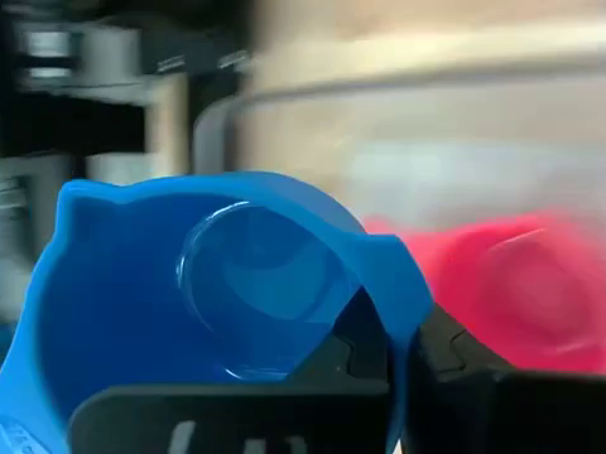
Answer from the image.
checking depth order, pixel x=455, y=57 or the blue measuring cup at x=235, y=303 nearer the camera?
blue measuring cup at x=235, y=303
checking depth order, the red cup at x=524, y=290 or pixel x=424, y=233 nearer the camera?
red cup at x=524, y=290
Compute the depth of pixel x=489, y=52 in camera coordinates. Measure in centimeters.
21.1
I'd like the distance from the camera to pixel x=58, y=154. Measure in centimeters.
60.7
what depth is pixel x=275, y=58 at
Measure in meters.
0.339
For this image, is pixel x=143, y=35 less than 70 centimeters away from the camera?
yes
